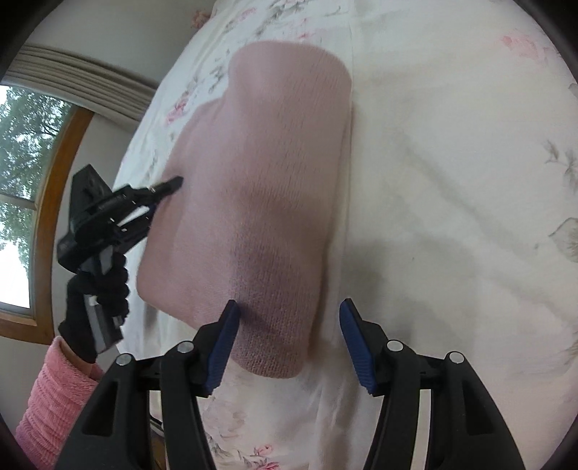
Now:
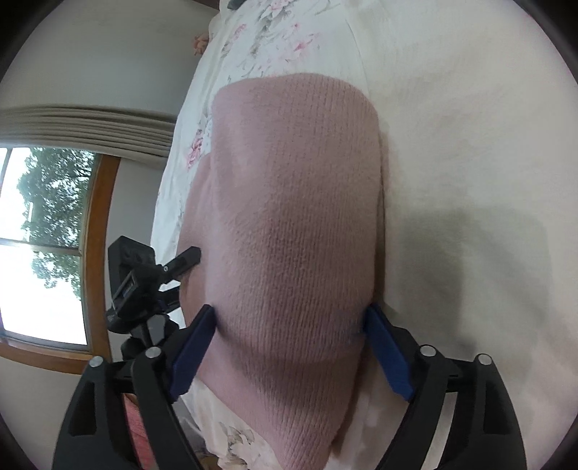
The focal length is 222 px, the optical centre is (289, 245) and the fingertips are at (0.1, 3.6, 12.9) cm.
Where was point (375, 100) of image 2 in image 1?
[355, 82]
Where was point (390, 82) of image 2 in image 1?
[370, 73]
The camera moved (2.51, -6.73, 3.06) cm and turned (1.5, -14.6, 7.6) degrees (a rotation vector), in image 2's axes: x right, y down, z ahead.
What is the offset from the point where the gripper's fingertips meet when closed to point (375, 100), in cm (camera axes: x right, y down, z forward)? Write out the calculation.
In image 1: (355, 82)
Lens distortion: too large to triangulate
Estimated depth ≈ 12.2 cm
Right of the camera ≈ 6.0 cm
Down from the camera ≈ -10.1 cm
Offset = (right, down, depth) - fingertips = (6.0, -10.1, 12.2) - (0.1, 3.6, 12.9) = (5.9, -13.7, -0.7) cm
If I closed now, would that point be between the fingertips? no
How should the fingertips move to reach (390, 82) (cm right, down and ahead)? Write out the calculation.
In image 1: (370, 73)
Lens distortion: too large to triangulate
Estimated depth ≈ 11.1 cm
Right of the camera ≈ 7.1 cm
Down from the camera ≈ -11.4 cm
Offset = (right, down, depth) - fingertips = (7.1, -11.4, 11.1) - (0.1, 3.6, 12.9) = (7.0, -15.0, -1.8) cm
If I closed now, would that point be between the fingertips? no
